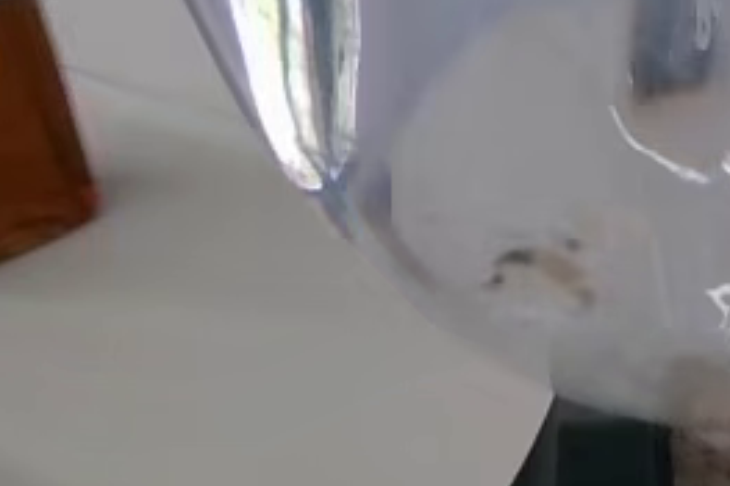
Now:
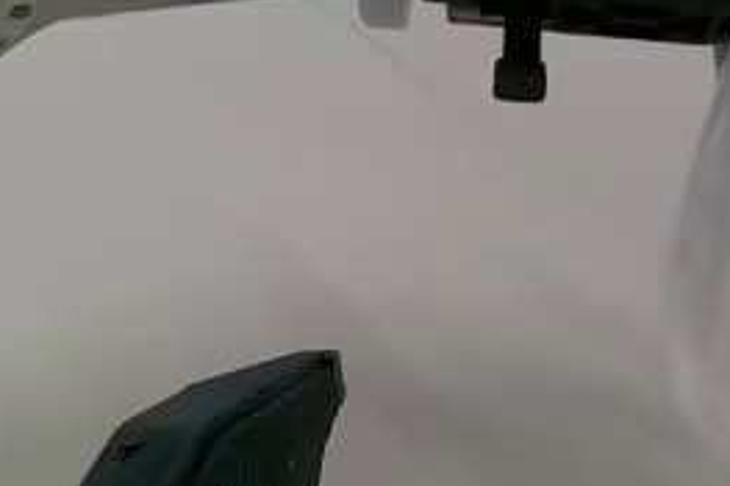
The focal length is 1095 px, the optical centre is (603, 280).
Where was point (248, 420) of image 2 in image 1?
on the gripper
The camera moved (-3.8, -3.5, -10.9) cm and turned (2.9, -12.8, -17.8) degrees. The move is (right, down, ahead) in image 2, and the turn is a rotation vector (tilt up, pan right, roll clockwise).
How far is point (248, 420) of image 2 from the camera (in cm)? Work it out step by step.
Match in image 1: it moves with the camera, so can't triangulate
Estimated depth ≈ 8.0 cm
